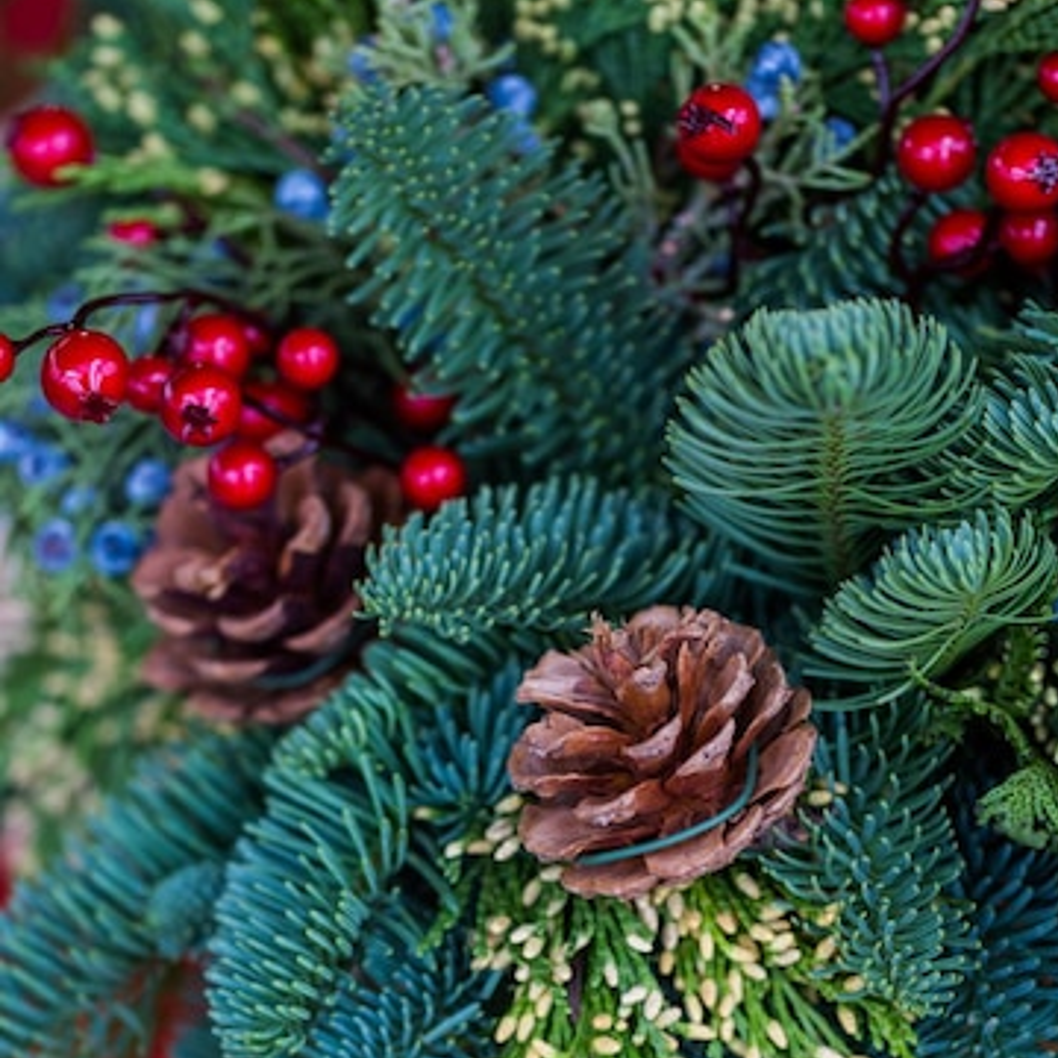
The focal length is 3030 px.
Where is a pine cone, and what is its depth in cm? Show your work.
Position in the image: (659, 750)
Opposite edges: (524, 839), (780, 668)
Size in the image = sqrt((780 - 524)^2 + (839 - 668)^2) = 308 px
Physical size: about 6.3 cm
Depth = focal length * physical size / size in the image = 3030 * 6.3 / 308 = 62.0 cm
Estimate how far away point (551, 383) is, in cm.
70.1
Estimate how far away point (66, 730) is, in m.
0.860
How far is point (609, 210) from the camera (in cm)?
70.0
